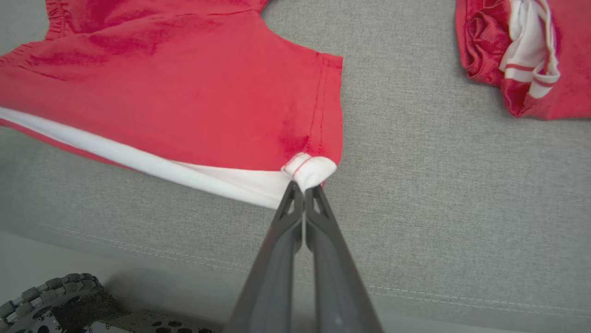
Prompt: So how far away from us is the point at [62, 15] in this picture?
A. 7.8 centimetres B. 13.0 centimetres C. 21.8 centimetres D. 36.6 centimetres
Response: C

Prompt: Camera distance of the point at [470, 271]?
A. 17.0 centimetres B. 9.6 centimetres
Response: A

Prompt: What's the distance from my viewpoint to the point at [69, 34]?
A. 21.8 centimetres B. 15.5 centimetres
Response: A

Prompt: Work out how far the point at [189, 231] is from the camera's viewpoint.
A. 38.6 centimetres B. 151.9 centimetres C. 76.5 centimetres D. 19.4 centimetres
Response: D

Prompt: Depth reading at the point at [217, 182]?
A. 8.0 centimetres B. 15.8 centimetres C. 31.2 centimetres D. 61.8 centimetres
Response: B

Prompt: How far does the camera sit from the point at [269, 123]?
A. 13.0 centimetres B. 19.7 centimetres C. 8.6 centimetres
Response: B

